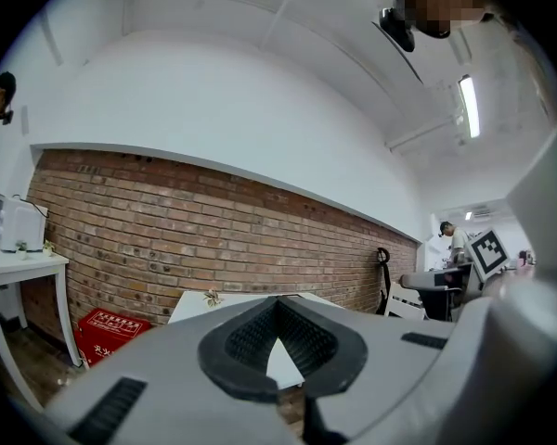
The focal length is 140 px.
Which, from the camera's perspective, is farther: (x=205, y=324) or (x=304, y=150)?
(x=304, y=150)

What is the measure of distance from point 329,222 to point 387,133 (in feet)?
7.595

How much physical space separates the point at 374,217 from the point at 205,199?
1.448 meters

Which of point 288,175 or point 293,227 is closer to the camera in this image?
point 288,175

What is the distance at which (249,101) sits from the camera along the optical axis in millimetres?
777

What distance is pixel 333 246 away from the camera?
3.630 feet

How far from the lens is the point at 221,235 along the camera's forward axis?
2.439ft

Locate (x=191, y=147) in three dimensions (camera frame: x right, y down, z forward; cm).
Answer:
(-43.9, -38.4, 59.3)

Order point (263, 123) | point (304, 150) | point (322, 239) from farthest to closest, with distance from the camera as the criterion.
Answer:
point (322, 239)
point (304, 150)
point (263, 123)

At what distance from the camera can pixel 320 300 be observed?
764 mm

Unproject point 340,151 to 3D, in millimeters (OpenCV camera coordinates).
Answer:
(551, -632, 1117)

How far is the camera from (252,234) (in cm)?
82.2

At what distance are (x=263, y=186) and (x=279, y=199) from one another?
0.467 feet

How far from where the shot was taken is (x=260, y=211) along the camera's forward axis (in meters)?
0.865

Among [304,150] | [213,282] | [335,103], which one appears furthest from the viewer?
[335,103]

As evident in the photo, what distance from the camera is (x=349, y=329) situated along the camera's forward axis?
5.6 centimetres

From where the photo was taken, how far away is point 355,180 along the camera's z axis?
1150 millimetres

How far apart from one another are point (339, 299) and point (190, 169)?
1.479m

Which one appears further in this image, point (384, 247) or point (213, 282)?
point (384, 247)

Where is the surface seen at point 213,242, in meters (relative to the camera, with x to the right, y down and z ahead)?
(-0.359, 0.110, 0.718)

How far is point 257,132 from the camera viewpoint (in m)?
0.772

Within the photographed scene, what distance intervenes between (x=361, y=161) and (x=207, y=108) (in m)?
1.426

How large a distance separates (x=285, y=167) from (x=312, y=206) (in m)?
0.384
